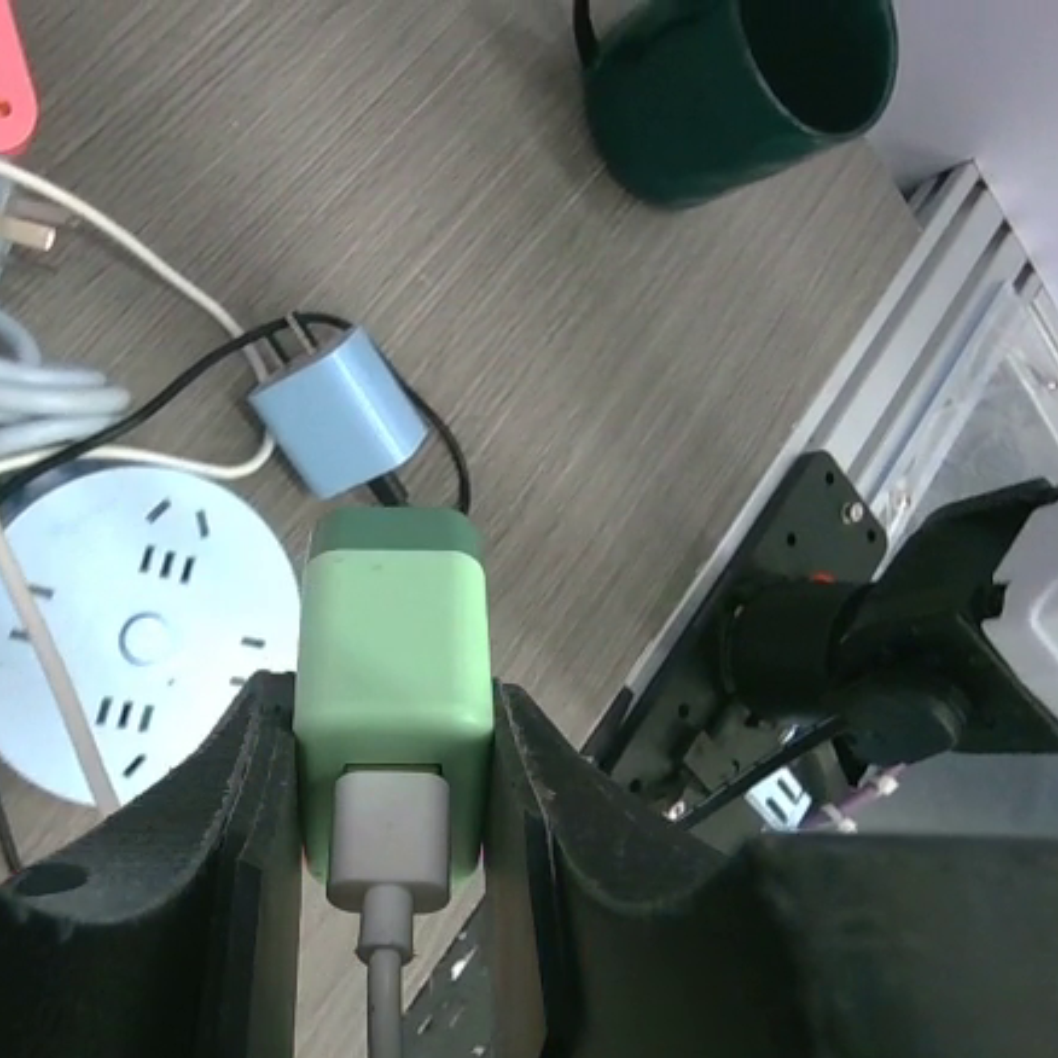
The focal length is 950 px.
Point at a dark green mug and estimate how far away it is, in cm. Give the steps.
Location: (711, 95)
Edges: (585, 102), (885, 102)
Size in pixels = 885 - 585 = 300 px
Real size ~ 11.4 cm
Depth = focal length * real size / size in pixels = 950 * 11.4 / 300 = 36.1 cm
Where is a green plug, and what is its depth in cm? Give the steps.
Location: (394, 687)
Edges: (299, 691), (492, 699)
Size in pixels = sqrt((492 - 299)**2 + (699 - 691)**2) = 193 px
Real size ~ 2.5 cm
Depth = focal length * real size / size in pixels = 950 * 2.5 / 193 = 12.3 cm
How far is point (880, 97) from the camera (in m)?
0.35
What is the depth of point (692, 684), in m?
0.41
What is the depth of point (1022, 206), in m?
0.53
